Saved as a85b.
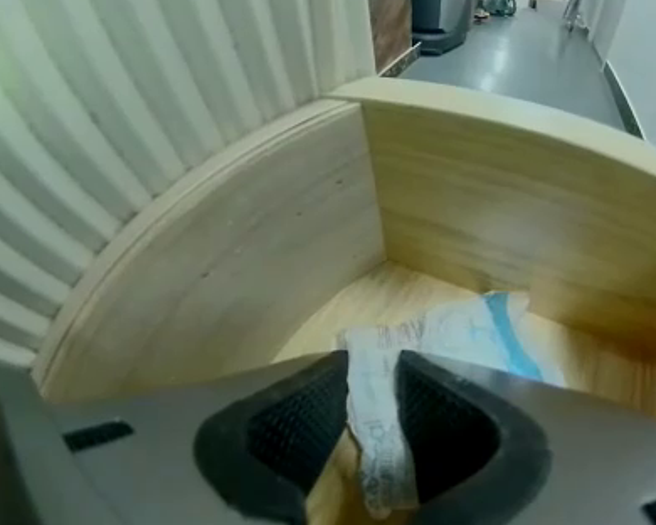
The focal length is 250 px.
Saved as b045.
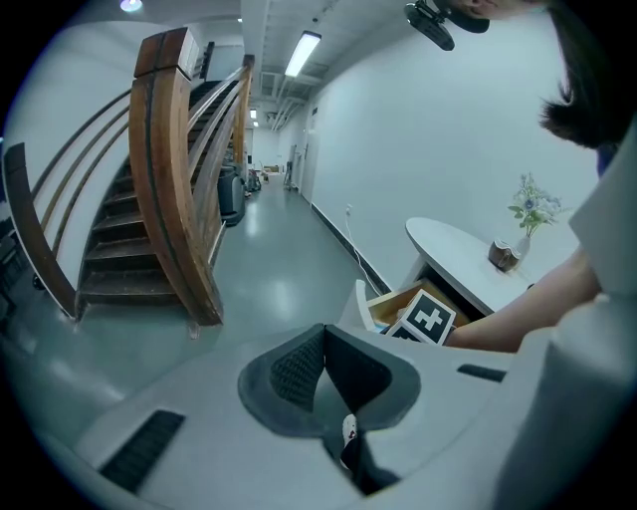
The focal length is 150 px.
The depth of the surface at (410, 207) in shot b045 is 89.0 centimeters.
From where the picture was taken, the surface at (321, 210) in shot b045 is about 223.4 centimeters away.
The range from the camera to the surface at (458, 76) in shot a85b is 106.8 centimeters.
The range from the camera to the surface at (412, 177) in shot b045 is 83.4 centimeters.
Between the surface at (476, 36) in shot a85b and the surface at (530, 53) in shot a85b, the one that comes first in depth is the surface at (530, 53) in shot a85b.
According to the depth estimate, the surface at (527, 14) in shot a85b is 157.1 centimeters from the camera.
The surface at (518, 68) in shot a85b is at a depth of 102.1 centimeters.
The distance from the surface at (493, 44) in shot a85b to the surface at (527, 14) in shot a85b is 175.4 centimeters.
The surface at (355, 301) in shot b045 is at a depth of 23.7 centimeters.
